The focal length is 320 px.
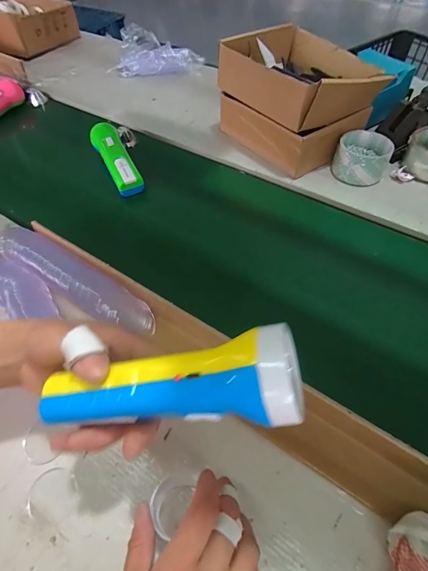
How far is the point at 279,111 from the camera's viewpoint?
0.498 meters

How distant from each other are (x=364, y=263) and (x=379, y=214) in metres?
0.107

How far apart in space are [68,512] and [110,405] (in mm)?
179

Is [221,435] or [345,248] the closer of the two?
[221,435]

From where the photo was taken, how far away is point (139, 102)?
73.7cm

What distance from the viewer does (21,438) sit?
32.9 cm

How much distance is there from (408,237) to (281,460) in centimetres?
36.7

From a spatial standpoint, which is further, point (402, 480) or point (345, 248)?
point (345, 248)

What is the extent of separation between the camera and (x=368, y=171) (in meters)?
0.523

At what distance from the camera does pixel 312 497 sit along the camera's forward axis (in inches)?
11.27

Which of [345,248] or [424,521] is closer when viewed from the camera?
[424,521]

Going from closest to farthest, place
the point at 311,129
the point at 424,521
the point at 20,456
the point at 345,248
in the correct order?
the point at 424,521 → the point at 20,456 → the point at 345,248 → the point at 311,129

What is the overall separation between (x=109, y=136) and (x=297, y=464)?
57.0cm

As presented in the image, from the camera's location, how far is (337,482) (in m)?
0.290

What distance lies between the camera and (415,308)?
41.3 centimetres

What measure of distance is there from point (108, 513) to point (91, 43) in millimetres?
1189

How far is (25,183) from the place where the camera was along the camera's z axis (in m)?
0.970

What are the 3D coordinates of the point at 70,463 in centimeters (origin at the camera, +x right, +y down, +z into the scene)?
(-14.0, 17.3, 31.5)

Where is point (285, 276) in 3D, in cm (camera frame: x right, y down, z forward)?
(9.4, -1.2, 42.6)

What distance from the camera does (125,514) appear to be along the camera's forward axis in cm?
28.8

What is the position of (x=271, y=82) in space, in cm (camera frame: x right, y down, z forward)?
(8.7, -30.6, 49.0)

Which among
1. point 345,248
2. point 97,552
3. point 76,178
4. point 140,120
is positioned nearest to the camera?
point 97,552

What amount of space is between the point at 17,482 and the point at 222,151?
580 millimetres
